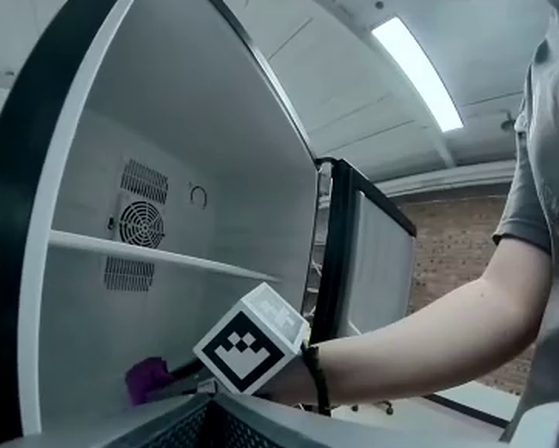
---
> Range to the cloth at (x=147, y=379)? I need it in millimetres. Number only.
199
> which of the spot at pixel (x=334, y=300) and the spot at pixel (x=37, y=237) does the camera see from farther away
spot at pixel (x=334, y=300)
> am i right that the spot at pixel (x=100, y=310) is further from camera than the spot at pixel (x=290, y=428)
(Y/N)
Y
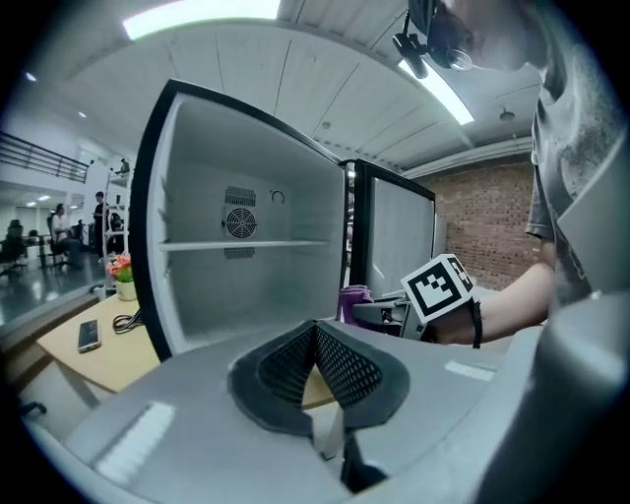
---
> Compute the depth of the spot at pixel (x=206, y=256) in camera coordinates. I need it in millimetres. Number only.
325
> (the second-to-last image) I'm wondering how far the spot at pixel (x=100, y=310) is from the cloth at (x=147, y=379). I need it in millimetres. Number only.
123
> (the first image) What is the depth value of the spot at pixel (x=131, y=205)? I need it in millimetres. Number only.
296
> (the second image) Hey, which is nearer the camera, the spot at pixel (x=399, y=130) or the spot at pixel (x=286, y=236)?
spot at pixel (x=286, y=236)
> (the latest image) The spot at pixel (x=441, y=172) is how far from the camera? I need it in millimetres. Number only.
2268
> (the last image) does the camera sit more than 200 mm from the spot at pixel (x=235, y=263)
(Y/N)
Y
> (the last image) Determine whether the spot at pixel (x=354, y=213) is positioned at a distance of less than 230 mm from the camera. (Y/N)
N
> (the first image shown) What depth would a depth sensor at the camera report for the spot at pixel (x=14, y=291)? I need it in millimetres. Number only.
45
